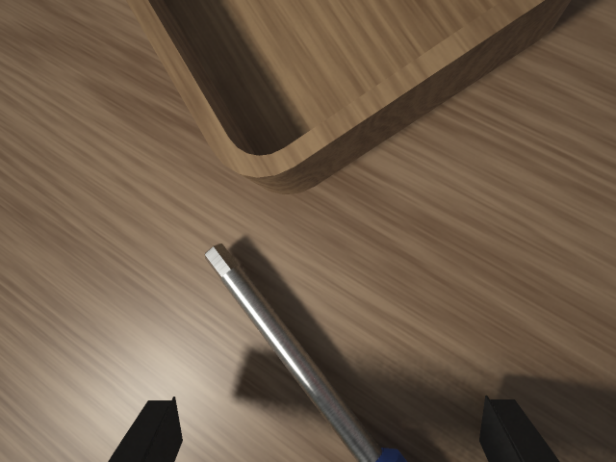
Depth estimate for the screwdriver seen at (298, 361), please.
approximately 4.8in
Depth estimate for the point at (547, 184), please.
approximately 4.8in
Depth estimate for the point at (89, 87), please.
approximately 6.3in
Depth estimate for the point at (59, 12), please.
approximately 6.6in
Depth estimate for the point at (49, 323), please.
approximately 6.2in
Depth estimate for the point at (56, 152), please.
approximately 6.4in
